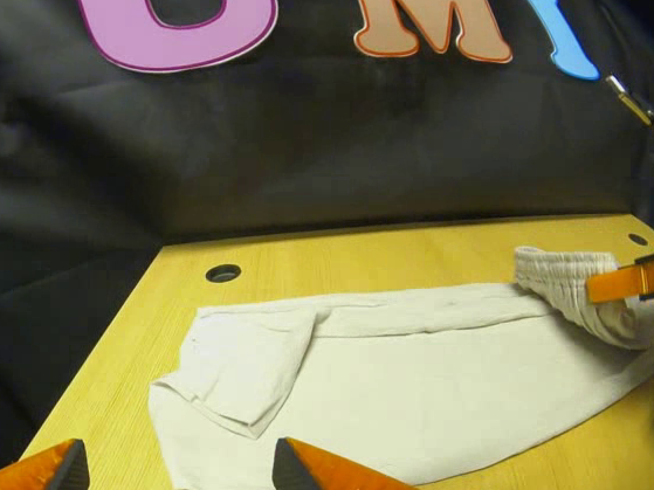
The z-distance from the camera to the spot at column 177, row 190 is fifty-four centimetres.
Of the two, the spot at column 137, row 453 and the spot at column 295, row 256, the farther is the spot at column 295, row 256.
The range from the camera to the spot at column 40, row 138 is forty-one centimetres.
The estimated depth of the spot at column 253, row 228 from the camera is sixty-two centimetres.
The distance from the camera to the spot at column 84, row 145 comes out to forty-five centimetres.
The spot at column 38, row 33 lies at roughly thirty-three centimetres from the camera.
